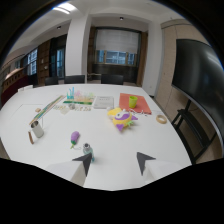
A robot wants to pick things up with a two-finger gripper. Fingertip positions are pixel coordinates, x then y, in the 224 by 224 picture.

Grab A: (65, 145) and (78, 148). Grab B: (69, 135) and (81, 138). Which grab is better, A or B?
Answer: B

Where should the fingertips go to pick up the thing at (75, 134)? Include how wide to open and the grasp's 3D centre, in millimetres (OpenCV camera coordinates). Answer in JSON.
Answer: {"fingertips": [[69, 138], [78, 140]], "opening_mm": 56, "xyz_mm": [-206, 148, 430]}

